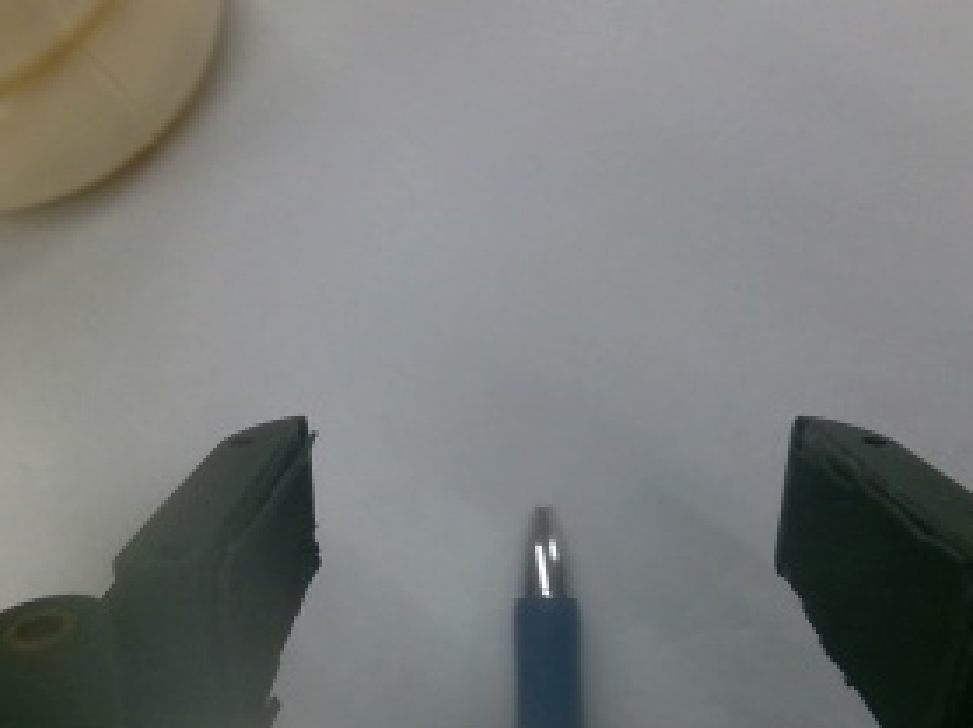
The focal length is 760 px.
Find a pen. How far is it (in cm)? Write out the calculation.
Position in the image: (547, 663)
Edges: (519, 673), (579, 673)
Apparent span = 579 - 519 = 60 px
Actual span ≈ 1.0 cm
Distance = focal length · actual span / apparent span = 760 · 1.0 / 60 = 12.7 cm
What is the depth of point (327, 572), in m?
0.144
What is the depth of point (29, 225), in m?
0.182
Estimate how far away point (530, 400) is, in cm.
14.8
